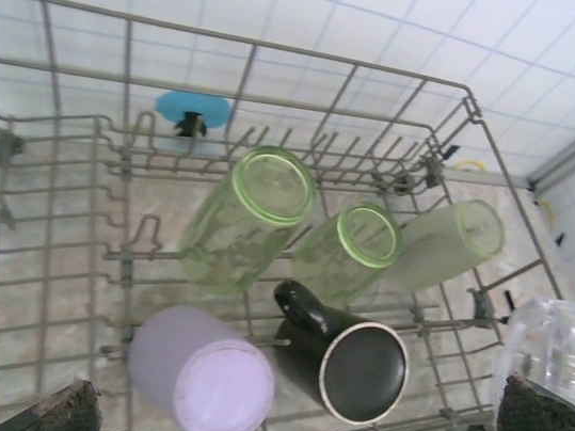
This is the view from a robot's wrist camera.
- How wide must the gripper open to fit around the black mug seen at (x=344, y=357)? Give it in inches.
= 2.7
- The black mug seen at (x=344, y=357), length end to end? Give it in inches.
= 4.6
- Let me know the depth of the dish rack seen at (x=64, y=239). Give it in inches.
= 15.6
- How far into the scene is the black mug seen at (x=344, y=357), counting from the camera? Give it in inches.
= 12.2
